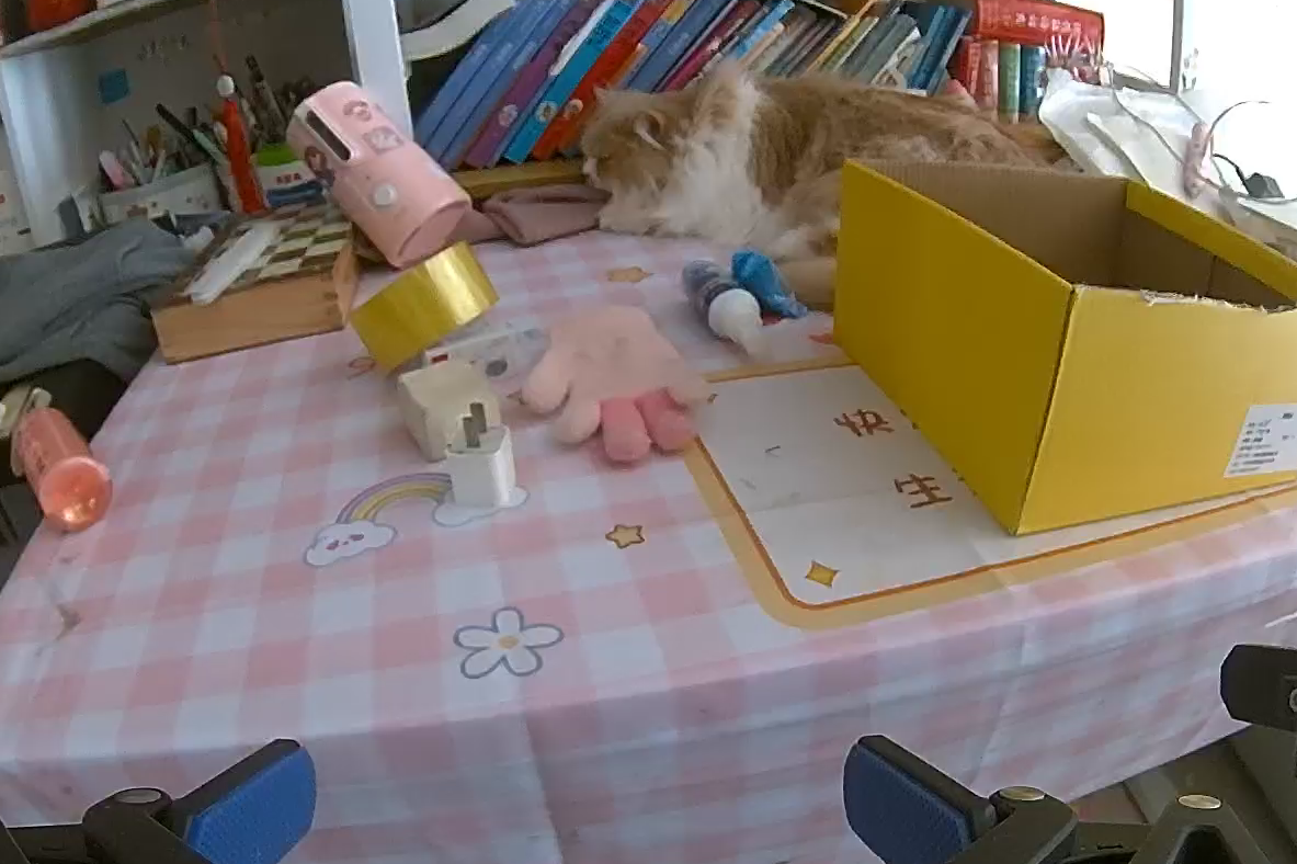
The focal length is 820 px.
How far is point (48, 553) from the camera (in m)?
0.375
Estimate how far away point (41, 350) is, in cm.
52.6
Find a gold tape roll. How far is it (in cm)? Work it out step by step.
Position in the image: (427, 304)
Edge pixels: (363, 345), (482, 268)
Apparent size = √((482 - 363)² + (345 - 268)²) = 142 px
Real size ≈ 8.3 cm
Distance from the camera = focal length × real size / apparent size = 820 × 8.3 / 142 = 47.9 cm
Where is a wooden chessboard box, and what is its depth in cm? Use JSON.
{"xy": [262, 291], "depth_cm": 53.6}
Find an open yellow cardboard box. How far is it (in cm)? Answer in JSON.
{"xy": [1073, 362], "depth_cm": 27.6}
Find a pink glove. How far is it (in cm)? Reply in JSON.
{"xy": [618, 384], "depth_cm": 43.6}
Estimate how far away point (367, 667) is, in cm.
30.0
